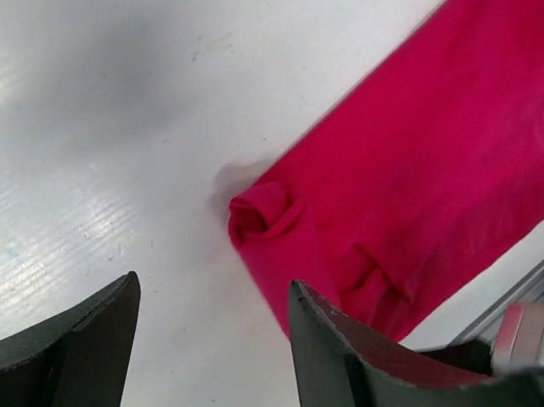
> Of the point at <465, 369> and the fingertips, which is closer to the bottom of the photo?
the point at <465, 369>
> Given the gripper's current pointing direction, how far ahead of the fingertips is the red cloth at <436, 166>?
0.169 metres
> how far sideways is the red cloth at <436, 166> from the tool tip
right 0.167 metres
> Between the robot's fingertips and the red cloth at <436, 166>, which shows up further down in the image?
the robot's fingertips
